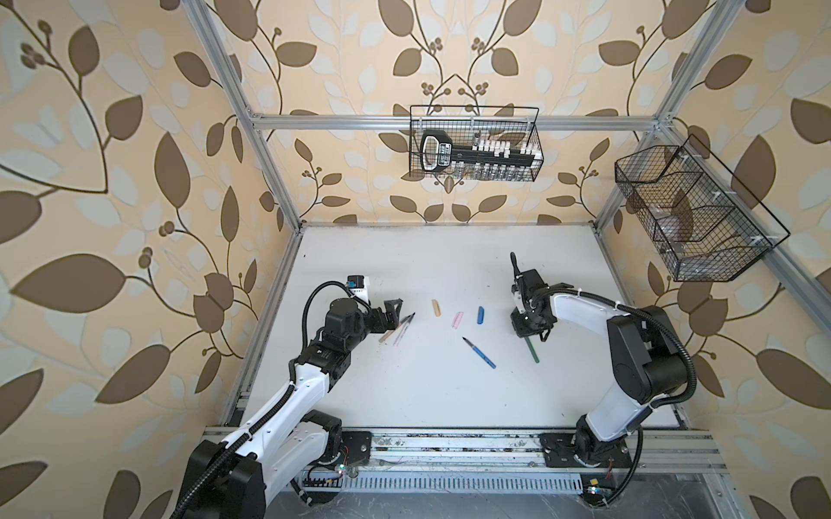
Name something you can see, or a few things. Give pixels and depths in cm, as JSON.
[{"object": "black tool in basket", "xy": [438, 151], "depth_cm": 84.5}, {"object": "pink pen cap", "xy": [458, 318], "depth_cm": 96.6}, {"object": "aluminium base rail", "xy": [421, 463], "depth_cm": 73.8}]
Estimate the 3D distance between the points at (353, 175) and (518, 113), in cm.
56.2
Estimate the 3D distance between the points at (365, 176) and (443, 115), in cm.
34.0
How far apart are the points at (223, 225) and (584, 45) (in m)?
1.03
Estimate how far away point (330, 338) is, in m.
0.64
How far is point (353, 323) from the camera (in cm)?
65.2
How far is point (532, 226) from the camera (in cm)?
123.5
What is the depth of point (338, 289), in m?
0.73
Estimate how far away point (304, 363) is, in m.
0.58
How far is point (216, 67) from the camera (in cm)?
80.8
